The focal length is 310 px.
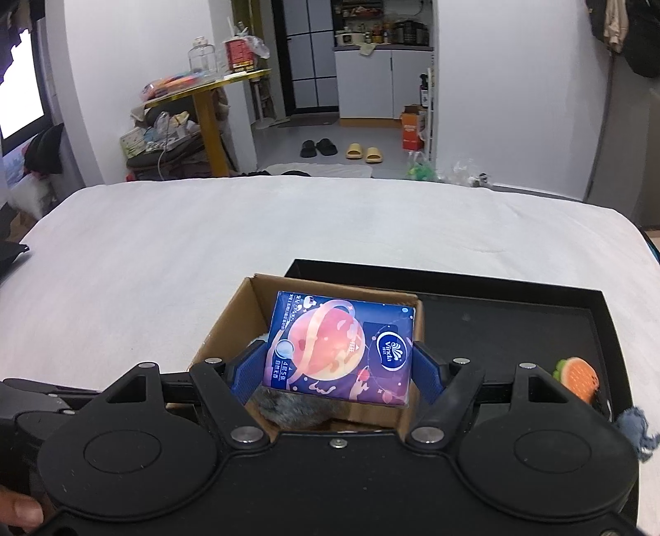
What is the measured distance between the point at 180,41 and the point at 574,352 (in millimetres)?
1999

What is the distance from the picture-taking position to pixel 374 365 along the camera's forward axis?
121 millimetres

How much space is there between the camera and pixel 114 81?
103.4 cm

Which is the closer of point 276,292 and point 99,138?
point 276,292

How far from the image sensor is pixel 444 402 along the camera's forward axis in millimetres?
69

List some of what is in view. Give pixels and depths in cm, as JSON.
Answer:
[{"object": "open cardboard box", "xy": [231, 326], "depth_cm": 23.5}, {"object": "purple tissue pack", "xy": [342, 348], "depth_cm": 12.5}, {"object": "black tray", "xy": [515, 313], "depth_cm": 32.1}, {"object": "orange plush burger toy", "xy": [577, 377], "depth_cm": 21.8}]

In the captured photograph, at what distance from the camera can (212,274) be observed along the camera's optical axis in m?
0.436

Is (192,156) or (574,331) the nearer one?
(574,331)

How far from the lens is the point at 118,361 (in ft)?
1.035

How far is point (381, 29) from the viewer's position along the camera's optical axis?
209.3 centimetres

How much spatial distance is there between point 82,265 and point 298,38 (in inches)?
118.14

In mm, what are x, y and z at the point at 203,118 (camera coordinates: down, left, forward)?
(-591, 517, 1010)

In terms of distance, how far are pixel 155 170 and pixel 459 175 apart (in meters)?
1.428

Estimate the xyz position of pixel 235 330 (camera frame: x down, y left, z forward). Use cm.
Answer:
(4.8, 8.4, 24.1)

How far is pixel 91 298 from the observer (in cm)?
41.4

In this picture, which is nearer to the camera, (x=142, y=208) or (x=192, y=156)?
(x=142, y=208)

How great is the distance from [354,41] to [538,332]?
8.570ft

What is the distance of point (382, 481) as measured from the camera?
0.045 m
